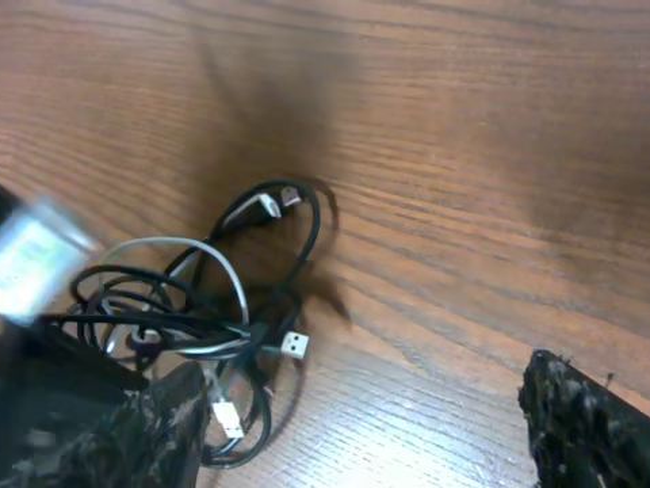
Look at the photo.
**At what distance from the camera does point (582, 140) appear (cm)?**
around 21.4 cm

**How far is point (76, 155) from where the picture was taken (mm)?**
around 409 mm

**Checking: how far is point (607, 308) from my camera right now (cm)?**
around 19.6 cm

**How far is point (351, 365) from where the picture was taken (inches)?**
around 9.8 in

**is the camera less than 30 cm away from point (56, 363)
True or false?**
true

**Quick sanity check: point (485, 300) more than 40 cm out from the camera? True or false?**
false

